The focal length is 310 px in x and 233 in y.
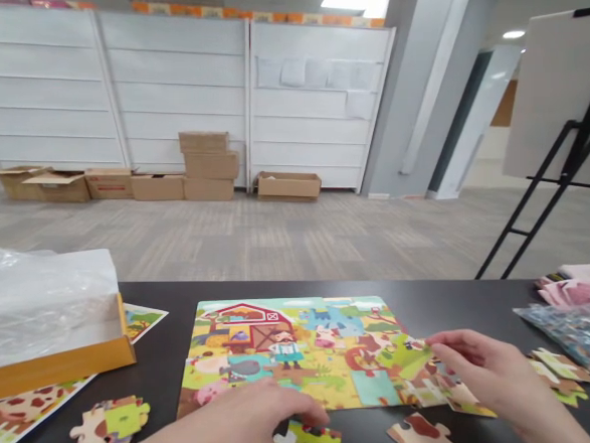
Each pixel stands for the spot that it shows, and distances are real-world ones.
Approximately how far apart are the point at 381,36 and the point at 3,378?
3.26 metres

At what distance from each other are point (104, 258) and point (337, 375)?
42.9 cm

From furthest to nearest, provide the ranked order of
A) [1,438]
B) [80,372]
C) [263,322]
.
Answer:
[263,322] → [80,372] → [1,438]

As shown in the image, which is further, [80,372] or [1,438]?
[80,372]

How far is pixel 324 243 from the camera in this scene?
2.05 m

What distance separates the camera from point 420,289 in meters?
1.62

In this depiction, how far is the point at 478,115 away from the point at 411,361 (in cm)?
345.6

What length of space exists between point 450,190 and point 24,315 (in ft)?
12.21

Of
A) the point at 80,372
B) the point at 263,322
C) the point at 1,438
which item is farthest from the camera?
the point at 263,322

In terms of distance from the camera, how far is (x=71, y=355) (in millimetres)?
314

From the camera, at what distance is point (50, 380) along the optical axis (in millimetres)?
310

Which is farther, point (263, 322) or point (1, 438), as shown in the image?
point (263, 322)

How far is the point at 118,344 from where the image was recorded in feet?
1.08

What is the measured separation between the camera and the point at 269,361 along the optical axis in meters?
0.37

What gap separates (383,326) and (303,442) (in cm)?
23.7

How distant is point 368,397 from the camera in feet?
1.07

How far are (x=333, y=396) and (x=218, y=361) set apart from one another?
0.478 ft

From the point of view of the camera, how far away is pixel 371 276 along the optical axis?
5.521 feet

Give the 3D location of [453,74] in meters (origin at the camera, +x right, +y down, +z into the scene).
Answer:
(1.246, -1.518, 2.744)

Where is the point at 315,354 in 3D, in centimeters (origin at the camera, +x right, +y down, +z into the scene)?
(2.6, 22.9, 38.6)

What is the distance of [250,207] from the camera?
2.76m

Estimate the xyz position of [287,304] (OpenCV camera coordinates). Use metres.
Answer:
(-0.013, 0.181, 0.498)
